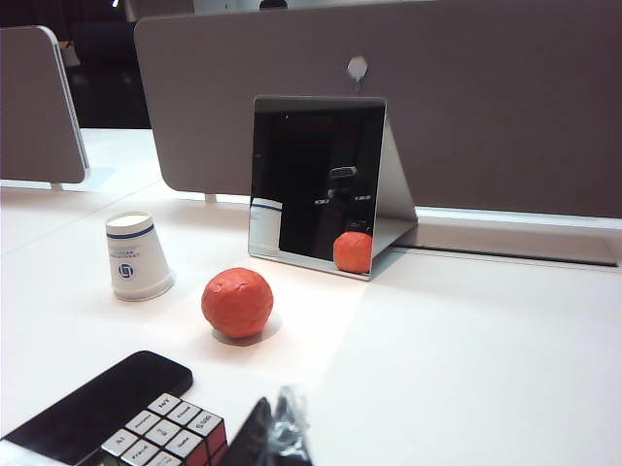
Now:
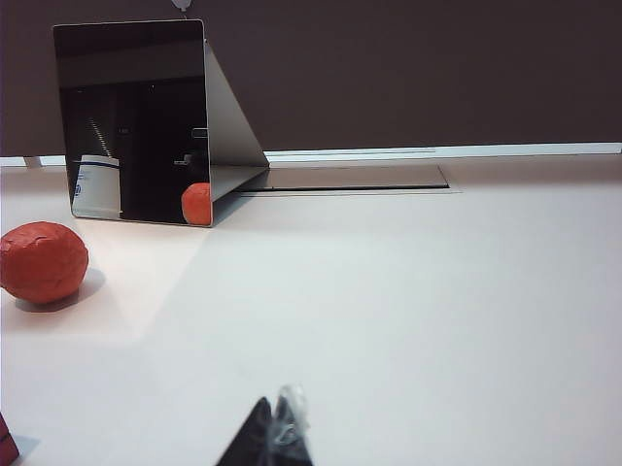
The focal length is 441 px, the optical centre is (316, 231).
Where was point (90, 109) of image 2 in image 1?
[276, 167]
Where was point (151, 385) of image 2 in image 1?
[333, 435]
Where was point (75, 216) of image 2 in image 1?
[250, 256]
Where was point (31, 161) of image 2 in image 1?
[210, 197]
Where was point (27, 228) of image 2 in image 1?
[232, 273]
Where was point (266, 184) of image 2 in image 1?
[416, 241]
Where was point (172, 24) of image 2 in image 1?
[358, 101]
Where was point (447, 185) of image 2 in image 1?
[615, 264]
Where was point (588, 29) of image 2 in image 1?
out of view
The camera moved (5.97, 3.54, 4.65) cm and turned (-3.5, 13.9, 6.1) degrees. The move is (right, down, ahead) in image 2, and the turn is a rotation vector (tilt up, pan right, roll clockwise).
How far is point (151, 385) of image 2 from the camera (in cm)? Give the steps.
In image 1: (333, 435)
Lens distortion: small
Corrected for the turn = (333, 435) rotated by (3.5, -13.9, -6.1) degrees = (246, 409)
Parallax in x = 246 - 151 = 95 px
Pixels from centre = 246 - 316 = -70 px
Depth = (focal length * move right - pixels from centre * move ahead) / parallax = (441 * 5.97 - (-70) * 4.65) / 95 = (2632.77 - (-325.5)) / 95 = 2958.27 / 95 = 31.1 cm
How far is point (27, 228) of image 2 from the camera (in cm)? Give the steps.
In image 1: (232, 273)
Lens distortion: small
Corrected for the turn = (232, 273) rotated by (3.5, -13.9, -6.1) degrees = (118, 263)
Parallax in x = 118 - 27 = 91 px
Pixels from centre = 118 - 316 = -198 px
Depth = (focal length * move right - pixels from centre * move ahead) / parallax = (441 * 5.97 - (-198) * 4.65) / 91 = (2632.77 - (-920.7)) / 91 = 3553.47 / 91 = 39.0 cm
